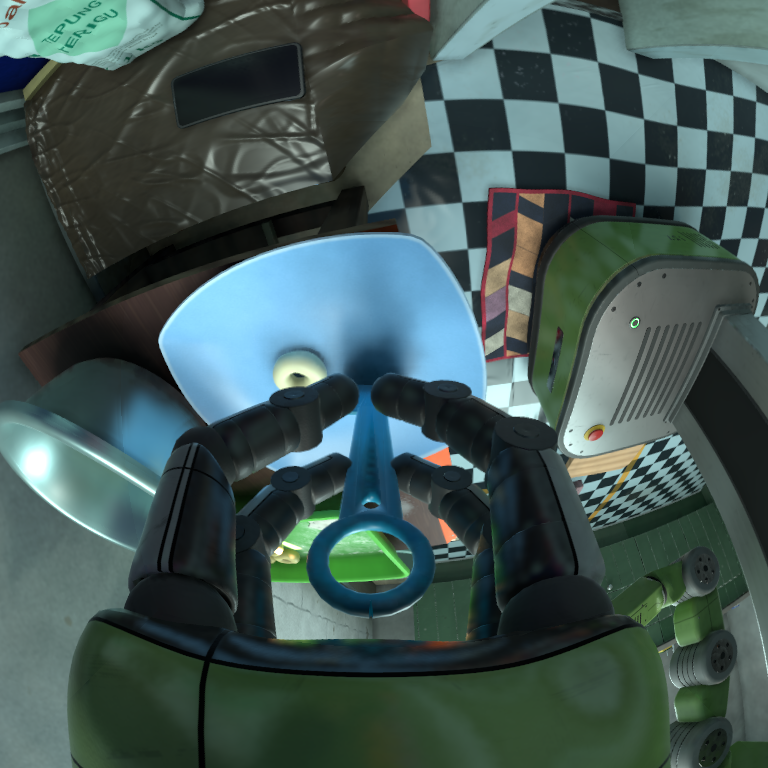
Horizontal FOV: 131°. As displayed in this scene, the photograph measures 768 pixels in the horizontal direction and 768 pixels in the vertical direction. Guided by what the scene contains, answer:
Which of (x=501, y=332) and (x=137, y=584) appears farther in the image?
(x=501, y=332)

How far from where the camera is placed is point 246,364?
11.20 inches

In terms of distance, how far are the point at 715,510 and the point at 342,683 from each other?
9.175 ft

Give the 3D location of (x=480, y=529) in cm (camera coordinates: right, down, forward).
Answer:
(3.1, 4.7, 9.8)

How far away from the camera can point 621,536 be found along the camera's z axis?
1.587 m

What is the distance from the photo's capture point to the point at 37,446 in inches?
9.44

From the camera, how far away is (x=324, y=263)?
0.214 metres

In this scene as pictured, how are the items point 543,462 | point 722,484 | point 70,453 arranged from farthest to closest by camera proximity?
point 722,484, point 70,453, point 543,462

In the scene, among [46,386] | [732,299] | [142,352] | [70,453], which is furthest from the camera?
[732,299]

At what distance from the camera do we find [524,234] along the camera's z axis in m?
0.544

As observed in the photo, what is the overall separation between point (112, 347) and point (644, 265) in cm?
63.7

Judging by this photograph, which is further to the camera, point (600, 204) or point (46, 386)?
point (600, 204)

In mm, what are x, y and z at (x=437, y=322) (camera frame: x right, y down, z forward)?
(41, -47, 250)

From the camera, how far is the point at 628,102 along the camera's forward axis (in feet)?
1.099

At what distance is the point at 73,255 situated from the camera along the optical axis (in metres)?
0.361

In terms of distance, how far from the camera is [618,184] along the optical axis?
0.454 metres

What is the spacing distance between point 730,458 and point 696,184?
0.578m

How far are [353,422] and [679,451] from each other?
65.79 inches

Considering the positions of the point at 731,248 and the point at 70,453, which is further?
the point at 731,248

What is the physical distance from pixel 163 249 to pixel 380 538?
64.8 cm

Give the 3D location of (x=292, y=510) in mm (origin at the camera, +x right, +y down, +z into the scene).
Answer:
(-32, 45, 110)

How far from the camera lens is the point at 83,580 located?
299 mm

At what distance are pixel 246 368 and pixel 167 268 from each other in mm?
340
